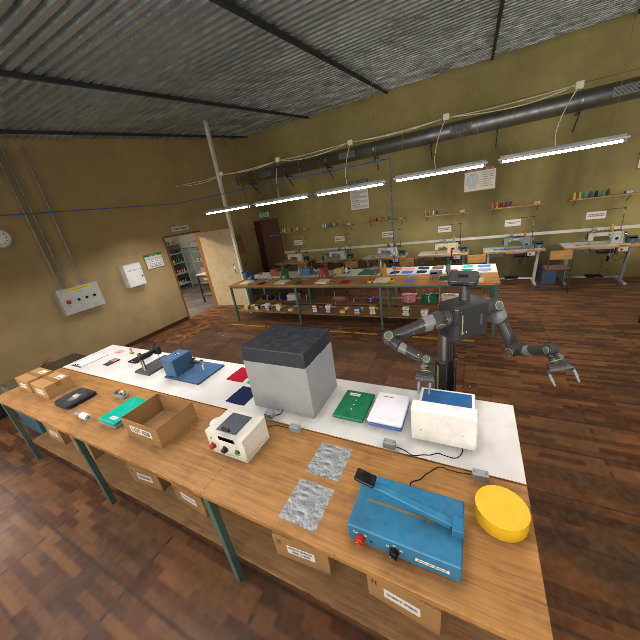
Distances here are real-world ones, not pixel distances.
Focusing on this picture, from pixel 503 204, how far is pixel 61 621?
28.051 ft

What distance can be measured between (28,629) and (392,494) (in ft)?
8.35

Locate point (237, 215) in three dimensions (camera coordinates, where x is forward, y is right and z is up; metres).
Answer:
(8.808, -2.525, 3.199)

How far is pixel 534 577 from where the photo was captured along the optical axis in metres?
1.04

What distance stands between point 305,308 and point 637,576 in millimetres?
5264

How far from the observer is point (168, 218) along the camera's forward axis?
6820 mm

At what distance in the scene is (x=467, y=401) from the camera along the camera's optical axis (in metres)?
1.86

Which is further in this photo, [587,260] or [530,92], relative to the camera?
[587,260]

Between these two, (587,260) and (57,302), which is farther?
(587,260)

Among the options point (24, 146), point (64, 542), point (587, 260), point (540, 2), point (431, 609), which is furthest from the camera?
point (587, 260)

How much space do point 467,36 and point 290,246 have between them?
611.7 centimetres

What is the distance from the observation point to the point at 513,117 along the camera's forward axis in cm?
548.5

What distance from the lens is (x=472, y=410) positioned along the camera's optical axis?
5.065 ft

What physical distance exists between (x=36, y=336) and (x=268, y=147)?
23.065ft

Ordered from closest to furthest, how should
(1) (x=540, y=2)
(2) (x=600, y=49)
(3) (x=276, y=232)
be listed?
(1) (x=540, y=2) < (2) (x=600, y=49) < (3) (x=276, y=232)

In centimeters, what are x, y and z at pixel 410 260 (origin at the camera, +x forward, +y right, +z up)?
(661.5, 208.0, 136.8)

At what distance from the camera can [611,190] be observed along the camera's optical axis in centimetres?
554.8

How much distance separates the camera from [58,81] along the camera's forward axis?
2.99m

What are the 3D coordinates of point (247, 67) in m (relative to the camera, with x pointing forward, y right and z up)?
(3.694, -0.931, 3.241)

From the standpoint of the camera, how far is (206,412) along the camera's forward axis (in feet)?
7.31

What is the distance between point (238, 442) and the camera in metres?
1.66

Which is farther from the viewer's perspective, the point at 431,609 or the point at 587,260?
the point at 587,260

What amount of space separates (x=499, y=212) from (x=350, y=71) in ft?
14.07
